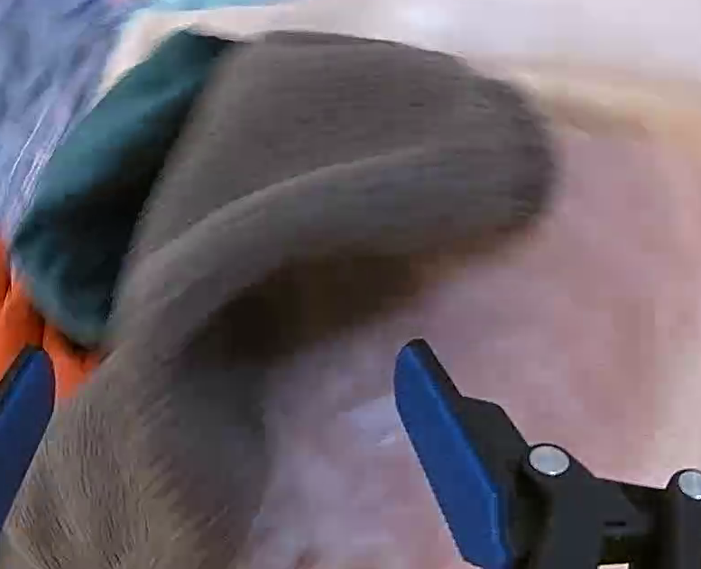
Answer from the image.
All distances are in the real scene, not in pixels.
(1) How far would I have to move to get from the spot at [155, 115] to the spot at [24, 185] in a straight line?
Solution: 76.8 cm
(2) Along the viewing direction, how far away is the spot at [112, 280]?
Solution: 37.0 cm
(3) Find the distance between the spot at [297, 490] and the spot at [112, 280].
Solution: 22.5 cm
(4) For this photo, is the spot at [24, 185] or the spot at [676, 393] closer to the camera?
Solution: the spot at [676, 393]
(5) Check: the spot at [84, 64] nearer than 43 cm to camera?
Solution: no
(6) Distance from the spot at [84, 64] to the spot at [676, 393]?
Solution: 106.6 cm
